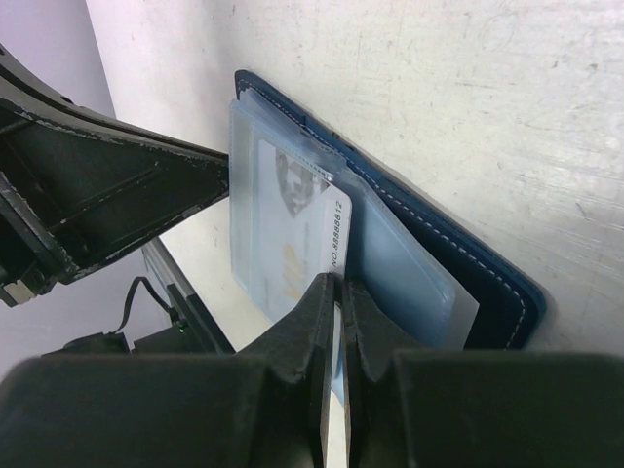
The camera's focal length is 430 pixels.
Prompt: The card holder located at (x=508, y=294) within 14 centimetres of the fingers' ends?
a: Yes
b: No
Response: a: Yes

